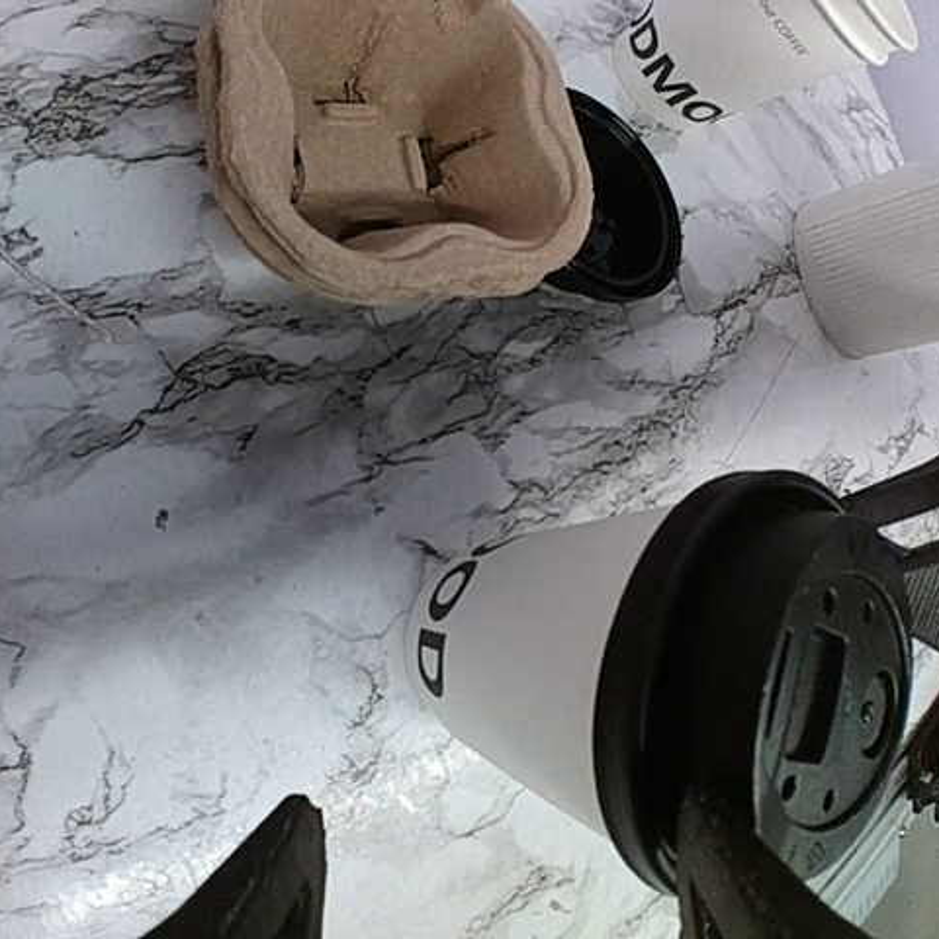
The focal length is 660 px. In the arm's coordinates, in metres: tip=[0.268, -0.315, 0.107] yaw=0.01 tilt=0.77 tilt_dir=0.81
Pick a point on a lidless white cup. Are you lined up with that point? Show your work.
Lidless white cup: pixel (697, 59)
Where the gripper would land if lowered straight down: (304, 702)
Gap right in the image ≈ 0.144 m
Gap up in the image ≈ 0.249 m
Image right, in the arm's axes = (cos(yaw), sin(yaw)) = (cos(0.01), sin(0.01)) = (1.000, 0.010)
Image up, in the arm's axes = (-sin(yaw), cos(yaw)) = (-0.010, 1.000)
Move = gap right × image right + gap up × image up = 0.144 × (1.000, 0.010) + 0.249 × (-0.010, 1.000) = (0.142, 0.250) m
Target = tip + move = (0.268, -0.315) + (0.142, 0.250) = (0.410, -0.065) m
Distance to move = √(0.142² + 0.250²) = 0.288 m
Lined up (within 0.02 m)? 0.288 ≥ 0.02, so no
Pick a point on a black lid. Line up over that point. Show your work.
Black lid: pixel (626, 263)
Where the gripper would land if lowered straight down: (304, 702)
Gap right in the image ≈ 0.122 m
Gap up in the image ≈ 0.152 m
Image right, in the arm's axes = (cos(yaw), sin(yaw)) = (cos(0.01), sin(0.01)) = (1.000, 0.010)
Image up, in the arm's axes = (-sin(yaw), cos(yaw)) = (-0.010, 1.000)
Move = gap right × image right + gap up × image up = 0.122 × (1.000, 0.010) + 0.152 × (-0.010, 1.000) = (0.120, 0.153) m
Target = tip + move = (0.268, -0.315) + (0.120, 0.153) = (0.388, -0.162) m
Distance to move = √(0.120² + 0.153²) = 0.194 m
Lined up to begin with (within 0.02 m)? 0.194 ≥ 0.02, so no
